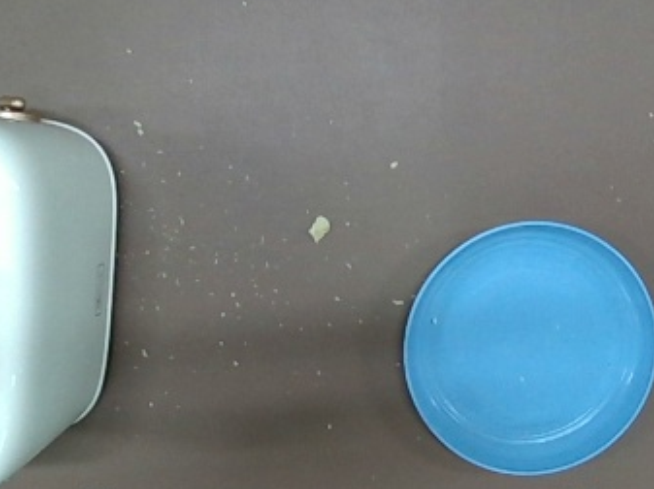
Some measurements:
(1) Turning the camera which way, right or left, would fail to move the white toaster at (41, 266) toward the centre of the frame?
A. left
B. right
Solution: B.
(2) Which half of a non-mirrored copy of this photo contains the white toaster at (41, 266), left or right?
A. right
B. left
Solution: B.
